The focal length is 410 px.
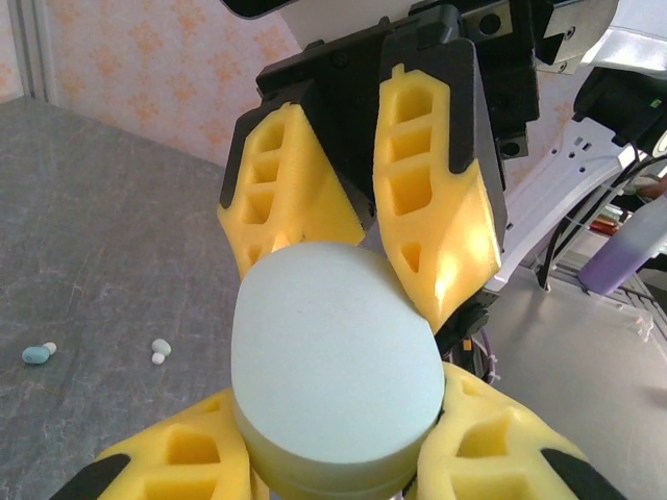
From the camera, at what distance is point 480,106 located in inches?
3.96

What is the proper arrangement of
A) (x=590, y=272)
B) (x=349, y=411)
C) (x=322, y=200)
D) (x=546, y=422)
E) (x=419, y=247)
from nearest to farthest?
(x=349, y=411) → (x=419, y=247) → (x=322, y=200) → (x=546, y=422) → (x=590, y=272)

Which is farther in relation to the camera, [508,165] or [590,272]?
[590,272]

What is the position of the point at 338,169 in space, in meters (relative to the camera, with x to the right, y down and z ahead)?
(0.004, -0.029, 0.148)

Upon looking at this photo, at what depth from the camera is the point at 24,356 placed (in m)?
0.384

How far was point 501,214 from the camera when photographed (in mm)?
112

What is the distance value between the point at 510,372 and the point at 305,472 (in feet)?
1.954

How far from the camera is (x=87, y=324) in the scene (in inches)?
17.25

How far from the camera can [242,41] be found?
67.1 cm

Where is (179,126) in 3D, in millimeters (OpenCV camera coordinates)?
(-283, -237, 778)

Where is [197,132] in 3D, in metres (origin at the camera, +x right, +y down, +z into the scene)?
(-0.250, -0.225, 0.779)

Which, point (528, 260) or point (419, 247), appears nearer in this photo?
point (419, 247)

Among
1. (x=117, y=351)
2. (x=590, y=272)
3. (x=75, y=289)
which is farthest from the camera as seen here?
(x=590, y=272)

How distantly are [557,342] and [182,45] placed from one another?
0.795 m

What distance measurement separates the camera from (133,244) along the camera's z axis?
0.545 m

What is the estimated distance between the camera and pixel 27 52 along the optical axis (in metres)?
0.710

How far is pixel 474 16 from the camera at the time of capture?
0.125m

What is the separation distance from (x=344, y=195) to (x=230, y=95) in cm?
65.6

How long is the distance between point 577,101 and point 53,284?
1.965 feet

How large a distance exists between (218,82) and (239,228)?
68.7cm

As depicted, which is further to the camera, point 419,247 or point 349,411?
point 419,247

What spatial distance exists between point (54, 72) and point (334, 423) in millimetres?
926

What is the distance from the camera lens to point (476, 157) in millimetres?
90
